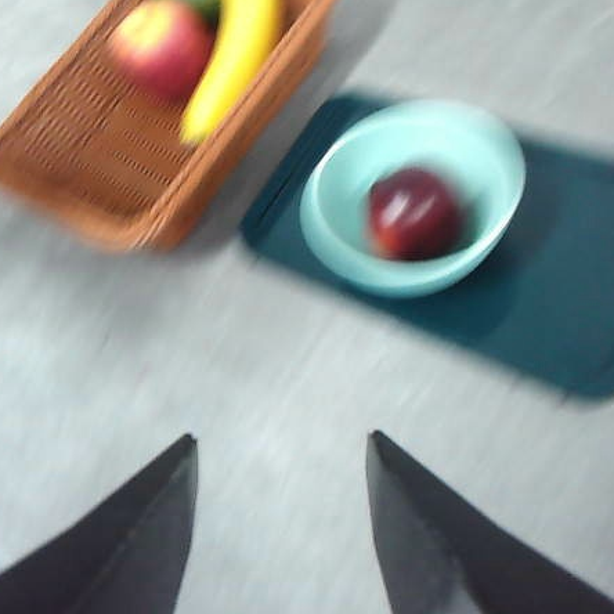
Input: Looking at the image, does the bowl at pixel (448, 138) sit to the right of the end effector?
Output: yes
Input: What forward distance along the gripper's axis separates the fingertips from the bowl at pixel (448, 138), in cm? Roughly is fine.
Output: 29
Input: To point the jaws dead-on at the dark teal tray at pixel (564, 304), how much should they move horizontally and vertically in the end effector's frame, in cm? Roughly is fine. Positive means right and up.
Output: 16, -6
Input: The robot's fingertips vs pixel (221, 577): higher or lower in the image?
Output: higher
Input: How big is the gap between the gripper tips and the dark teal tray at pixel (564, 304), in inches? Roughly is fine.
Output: 11
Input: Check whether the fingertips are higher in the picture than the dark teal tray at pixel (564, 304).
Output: no
